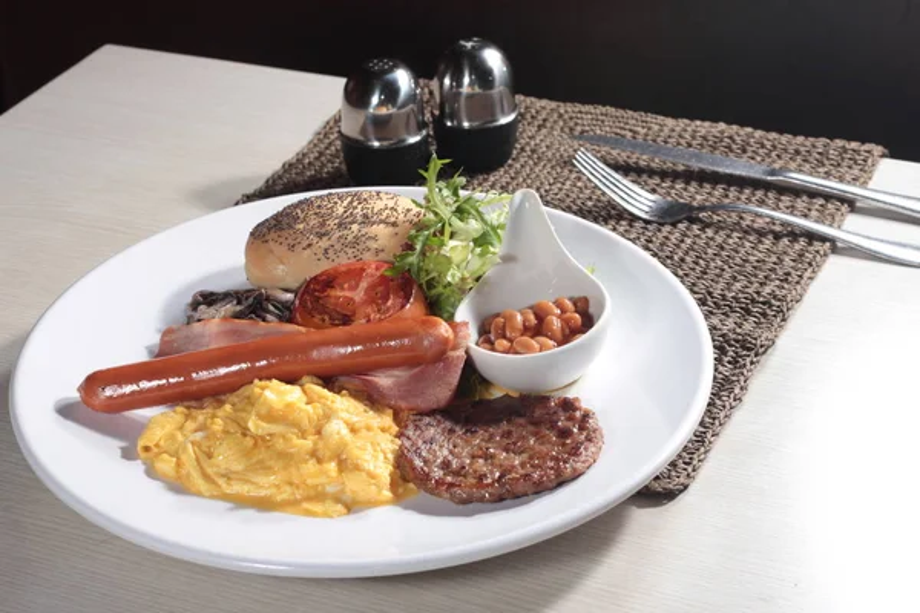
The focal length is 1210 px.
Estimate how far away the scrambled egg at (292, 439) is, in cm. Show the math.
Endpoints: (137, 446), (399, 446)
Physical span ≈ 10.5 cm
Apparent span = 399 - 137 = 262 px
Depth = focal length * physical span / apparent span = 1210 * 10.5 / 262 = 48.5 cm
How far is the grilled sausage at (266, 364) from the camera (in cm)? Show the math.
Endpoints: (80, 390), (453, 334)
Physical span ≈ 16.4 cm
Apparent span = sqrt((453 - 80)^2 + (390 - 334)^2) = 377 px
Depth = focal length * physical span / apparent span = 1210 * 16.4 / 377 = 52.6 cm
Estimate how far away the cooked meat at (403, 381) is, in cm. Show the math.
Endpoints: (335, 386), (467, 324)
Physical span ≈ 6.3 cm
Apparent span = sqrt((467 - 335)^2 + (386 - 324)^2) = 146 px
Depth = focal length * physical span / apparent span = 1210 * 6.3 / 146 = 52.2 cm
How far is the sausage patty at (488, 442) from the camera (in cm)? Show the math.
Endpoints: (396, 459), (603, 437)
Physical span ≈ 8.3 cm
Apparent span = sqrt((603 - 396)^2 + (459 - 437)^2) = 208 px
Depth = focal length * physical span / apparent span = 1210 * 8.3 / 208 = 48.3 cm
